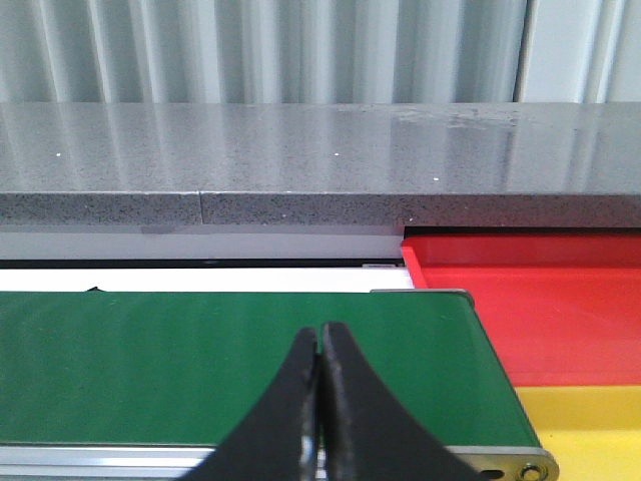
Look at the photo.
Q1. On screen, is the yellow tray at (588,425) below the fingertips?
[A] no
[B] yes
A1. [B] yes

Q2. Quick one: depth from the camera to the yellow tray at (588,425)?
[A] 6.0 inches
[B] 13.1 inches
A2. [B] 13.1 inches

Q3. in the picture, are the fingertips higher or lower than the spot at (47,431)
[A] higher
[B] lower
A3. [A] higher

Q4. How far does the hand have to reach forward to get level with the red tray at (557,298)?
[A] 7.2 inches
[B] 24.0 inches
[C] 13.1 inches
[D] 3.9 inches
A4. [C] 13.1 inches

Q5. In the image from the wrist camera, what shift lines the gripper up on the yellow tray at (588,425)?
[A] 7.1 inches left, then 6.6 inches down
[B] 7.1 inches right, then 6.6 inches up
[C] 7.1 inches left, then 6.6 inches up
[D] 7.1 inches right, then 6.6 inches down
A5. [D] 7.1 inches right, then 6.6 inches down

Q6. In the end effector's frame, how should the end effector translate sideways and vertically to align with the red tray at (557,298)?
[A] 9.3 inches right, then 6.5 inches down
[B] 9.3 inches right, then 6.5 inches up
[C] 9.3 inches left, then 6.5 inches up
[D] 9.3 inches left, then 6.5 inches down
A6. [A] 9.3 inches right, then 6.5 inches down

